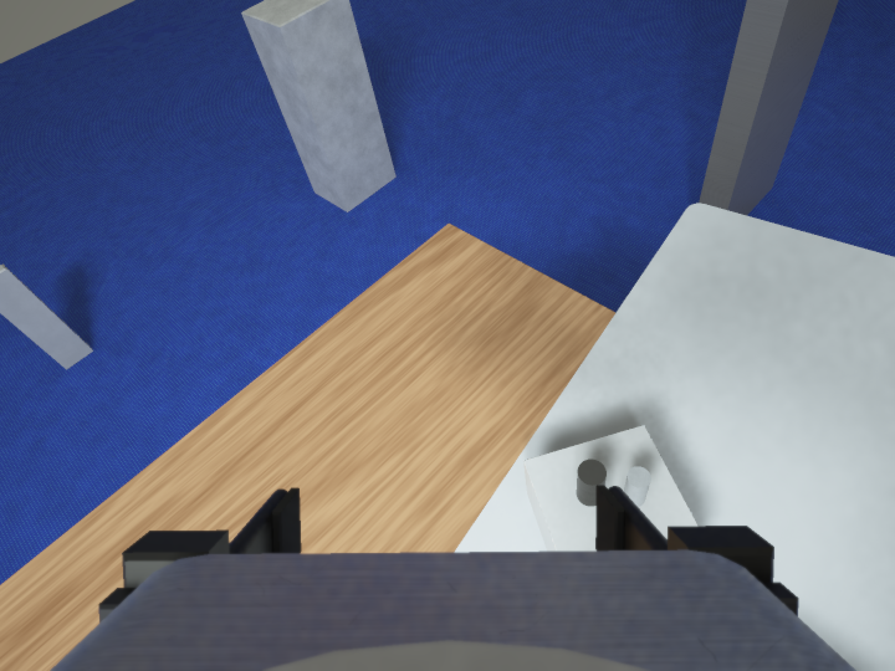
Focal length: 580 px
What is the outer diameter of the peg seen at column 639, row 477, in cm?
1.4 centimetres
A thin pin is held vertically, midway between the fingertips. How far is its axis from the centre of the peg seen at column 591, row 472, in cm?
11.1 centimetres
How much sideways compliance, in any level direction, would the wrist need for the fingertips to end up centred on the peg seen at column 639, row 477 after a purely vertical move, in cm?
12.4 centimetres
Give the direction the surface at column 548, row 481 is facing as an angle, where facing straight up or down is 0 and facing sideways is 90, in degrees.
0 deg
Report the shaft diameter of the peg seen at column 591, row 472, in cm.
1.7 centimetres
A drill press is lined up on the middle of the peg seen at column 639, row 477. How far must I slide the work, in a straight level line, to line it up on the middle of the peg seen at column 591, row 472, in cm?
2.7 centimetres
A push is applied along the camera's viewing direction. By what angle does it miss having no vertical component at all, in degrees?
51 deg
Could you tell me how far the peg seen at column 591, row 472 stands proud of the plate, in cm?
3.2 centimetres
